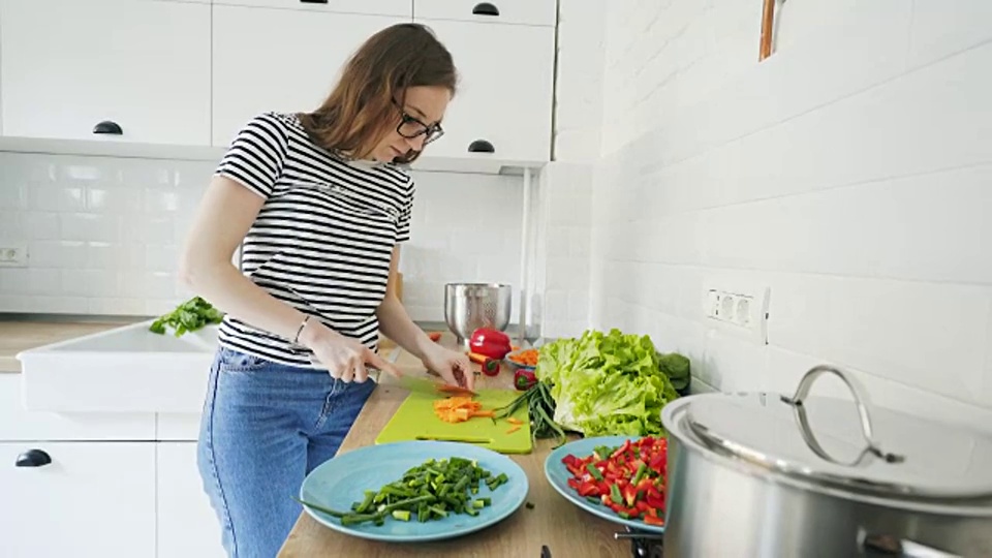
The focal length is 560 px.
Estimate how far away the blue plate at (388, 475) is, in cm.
67.1
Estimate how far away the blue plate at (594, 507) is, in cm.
69.8
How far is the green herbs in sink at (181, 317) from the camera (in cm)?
180.0
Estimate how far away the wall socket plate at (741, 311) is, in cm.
91.1
